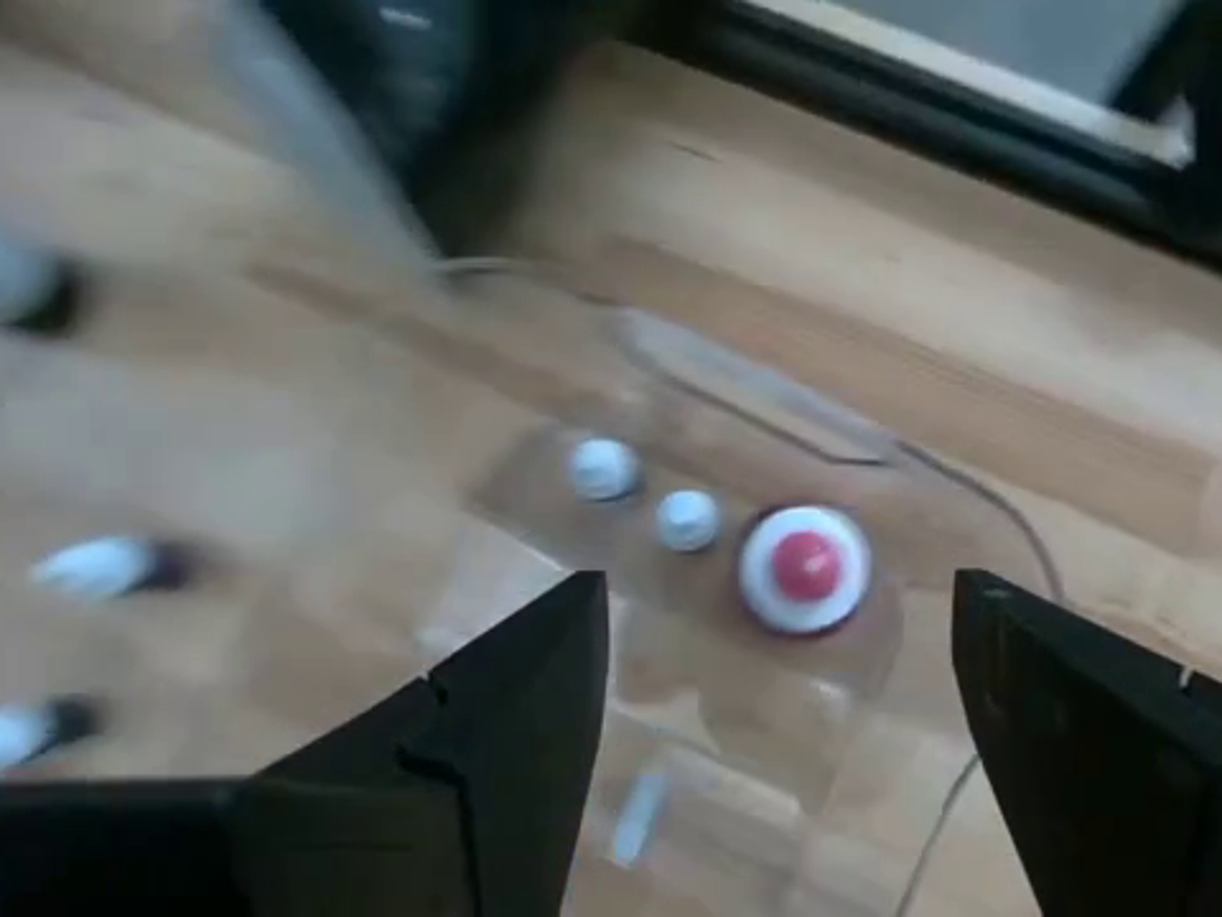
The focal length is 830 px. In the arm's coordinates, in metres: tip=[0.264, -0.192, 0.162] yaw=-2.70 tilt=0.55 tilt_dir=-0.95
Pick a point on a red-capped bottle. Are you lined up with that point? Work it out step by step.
Red-capped bottle: at (803, 566)
Where the gripper would land: (805, 611)
Gap right in the picture ≈ 0.001 m
Gap up in the picture ≈ 0.011 m
Picture right, in the arm's axes = (cos(yaw), sin(yaw)) = (cos(-2.70), sin(-2.70)) = (-0.904, -0.427)
Picture up, in the arm's axes = (-sin(yaw), cos(yaw)) = (0.427, -0.904)
Move = gap right * picture right + gap up * picture up = 0.001 * (-0.904, -0.427) + 0.011 * (0.427, -0.904) = (0.004, -0.010) m
Target = tip + move = (0.264, -0.192) + (0.004, -0.010) = (0.268, -0.202) m
Length of the move = sqrt(0.004^2 + (-0.010)^2) = 0.011 m
Lined up (within 0.02 m)? 0.011 < 0.02, so yes
